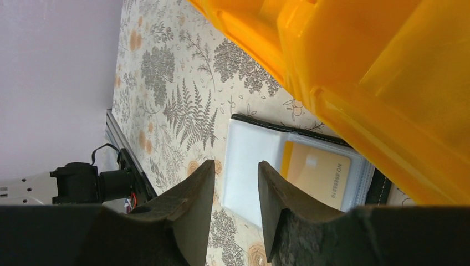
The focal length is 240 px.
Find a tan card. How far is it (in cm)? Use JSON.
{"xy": [313, 167], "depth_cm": 17.9}
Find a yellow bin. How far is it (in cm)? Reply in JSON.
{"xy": [367, 57], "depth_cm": 14.6}
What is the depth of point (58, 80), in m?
0.618
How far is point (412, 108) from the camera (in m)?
0.138
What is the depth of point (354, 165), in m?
0.158
